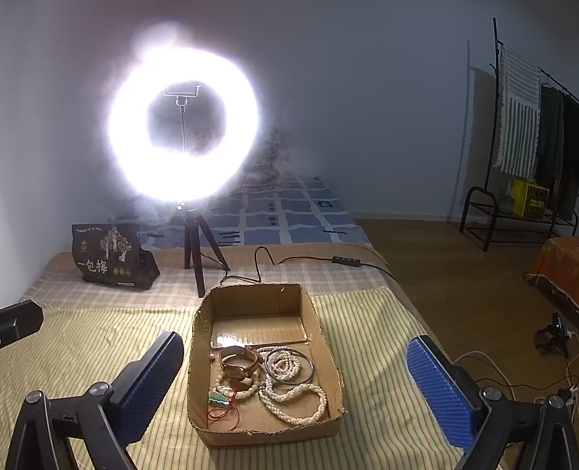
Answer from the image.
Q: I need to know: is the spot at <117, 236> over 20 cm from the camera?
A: yes
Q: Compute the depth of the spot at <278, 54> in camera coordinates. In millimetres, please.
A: 1449 mm
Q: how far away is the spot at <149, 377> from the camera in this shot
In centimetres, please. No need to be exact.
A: 8 cm
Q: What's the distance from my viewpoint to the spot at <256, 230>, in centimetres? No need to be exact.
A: 90 cm
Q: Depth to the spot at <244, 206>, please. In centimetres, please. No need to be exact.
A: 112 cm
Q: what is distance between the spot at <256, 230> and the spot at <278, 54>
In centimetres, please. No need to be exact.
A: 127 cm
